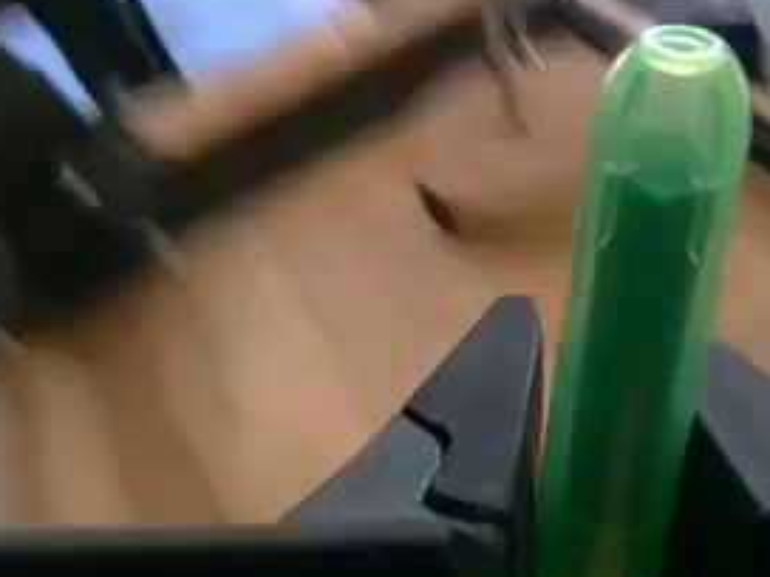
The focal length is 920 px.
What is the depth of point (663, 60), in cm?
6.4
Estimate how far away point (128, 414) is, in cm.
49.6
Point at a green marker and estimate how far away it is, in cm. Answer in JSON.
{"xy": [672, 111], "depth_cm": 6.3}
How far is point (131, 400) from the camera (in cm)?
50.3
